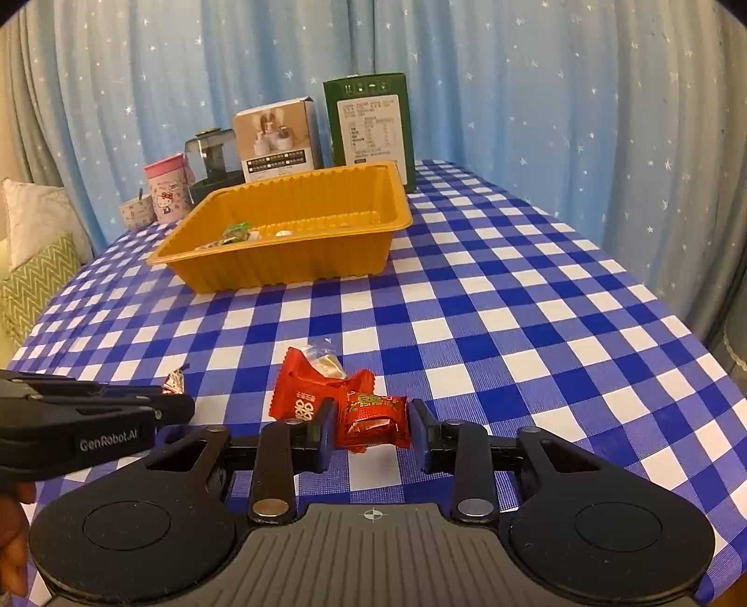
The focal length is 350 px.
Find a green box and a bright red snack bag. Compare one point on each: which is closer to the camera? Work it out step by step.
Green box: pixel (367, 108), depth ≈ 45.6 cm
Bright red snack bag: pixel (369, 420), depth ≈ 13.3 cm
Comparison: 13.3 < 45.6
Closer to the camera: bright red snack bag
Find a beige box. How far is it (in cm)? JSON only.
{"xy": [276, 136], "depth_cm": 53.3}
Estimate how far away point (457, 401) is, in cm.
21.1
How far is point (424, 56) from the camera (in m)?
0.62
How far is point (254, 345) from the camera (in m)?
0.28
